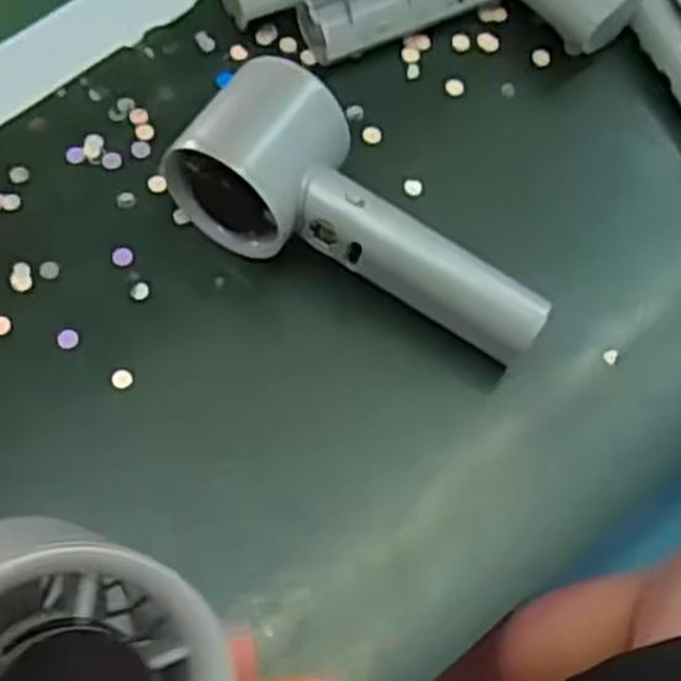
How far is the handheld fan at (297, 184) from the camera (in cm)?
33.2
